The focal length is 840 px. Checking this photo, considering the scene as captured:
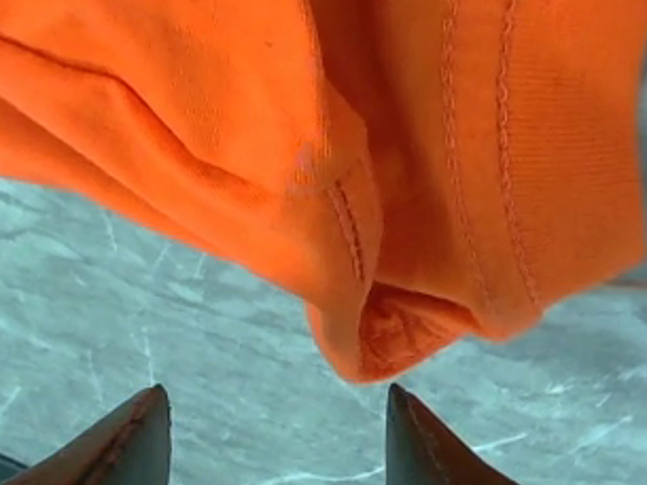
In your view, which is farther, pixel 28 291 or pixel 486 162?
pixel 28 291

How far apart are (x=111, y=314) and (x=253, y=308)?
0.173 ft

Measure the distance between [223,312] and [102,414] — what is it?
0.10 m

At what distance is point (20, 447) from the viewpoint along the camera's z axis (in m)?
0.36

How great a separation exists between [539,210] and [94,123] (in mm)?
75

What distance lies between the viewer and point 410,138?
134 millimetres

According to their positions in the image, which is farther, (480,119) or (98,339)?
(98,339)

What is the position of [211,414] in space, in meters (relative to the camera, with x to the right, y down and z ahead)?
(-0.036, 0.055, 0.263)

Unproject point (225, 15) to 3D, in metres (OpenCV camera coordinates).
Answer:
(-0.013, -0.031, 0.116)

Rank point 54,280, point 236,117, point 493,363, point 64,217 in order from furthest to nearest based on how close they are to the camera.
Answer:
point 54,280 → point 64,217 → point 493,363 → point 236,117

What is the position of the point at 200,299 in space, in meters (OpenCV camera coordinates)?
(-0.032, 0.015, 0.217)

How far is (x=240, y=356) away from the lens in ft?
0.75

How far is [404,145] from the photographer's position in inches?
5.33

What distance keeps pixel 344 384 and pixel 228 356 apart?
0.04 m

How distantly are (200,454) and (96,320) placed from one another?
0.07 meters

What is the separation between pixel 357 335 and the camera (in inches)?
5.82

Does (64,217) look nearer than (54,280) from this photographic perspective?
Yes

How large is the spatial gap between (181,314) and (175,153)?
0.10 m

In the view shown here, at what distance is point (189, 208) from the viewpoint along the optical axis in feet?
0.46

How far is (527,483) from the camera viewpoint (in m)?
0.22

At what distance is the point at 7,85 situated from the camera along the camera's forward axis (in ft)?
0.48

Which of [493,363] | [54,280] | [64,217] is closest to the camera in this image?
[493,363]

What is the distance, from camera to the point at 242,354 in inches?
9.04
